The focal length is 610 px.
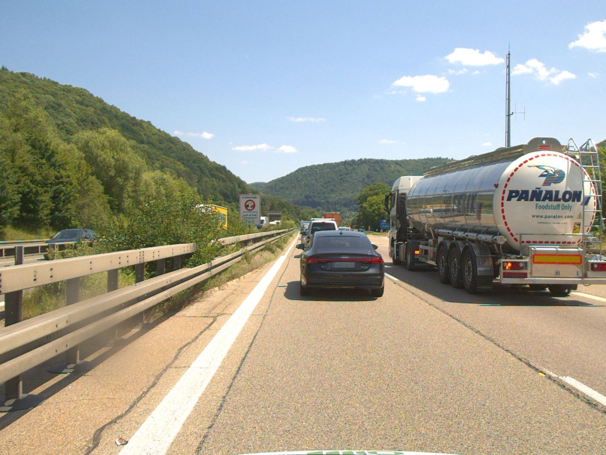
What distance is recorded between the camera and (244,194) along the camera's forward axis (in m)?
40.9

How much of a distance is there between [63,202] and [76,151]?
1498 centimetres

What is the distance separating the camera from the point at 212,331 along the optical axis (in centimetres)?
902

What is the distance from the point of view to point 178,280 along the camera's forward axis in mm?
9801

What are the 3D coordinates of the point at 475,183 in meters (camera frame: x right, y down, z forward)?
(4.28, -1.04, 15.03)

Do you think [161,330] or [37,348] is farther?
[161,330]

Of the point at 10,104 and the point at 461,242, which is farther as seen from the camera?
the point at 10,104

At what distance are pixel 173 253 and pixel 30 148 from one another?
173ft

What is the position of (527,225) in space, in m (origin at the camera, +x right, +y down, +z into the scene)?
(4.59, -0.03, 12.37)

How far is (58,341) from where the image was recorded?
5174 mm

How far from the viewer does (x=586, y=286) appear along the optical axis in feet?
44.4

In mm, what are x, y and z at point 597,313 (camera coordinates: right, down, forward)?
(5429, 1518, 11119)

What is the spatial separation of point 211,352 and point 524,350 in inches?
156

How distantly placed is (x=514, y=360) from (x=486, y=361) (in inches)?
13.8

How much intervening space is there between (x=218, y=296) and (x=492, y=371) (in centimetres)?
795

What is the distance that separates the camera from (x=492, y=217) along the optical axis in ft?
44.1

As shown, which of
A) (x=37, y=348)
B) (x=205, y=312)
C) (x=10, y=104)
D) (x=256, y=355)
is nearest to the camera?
(x=37, y=348)

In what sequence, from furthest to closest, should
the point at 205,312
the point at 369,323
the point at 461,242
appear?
the point at 461,242 > the point at 205,312 > the point at 369,323

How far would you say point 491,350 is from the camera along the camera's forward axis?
7.74 m

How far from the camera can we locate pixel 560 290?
14301 millimetres

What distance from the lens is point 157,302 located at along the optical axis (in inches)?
332

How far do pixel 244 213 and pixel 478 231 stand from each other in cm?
2708

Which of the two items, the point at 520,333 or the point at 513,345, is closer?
the point at 513,345
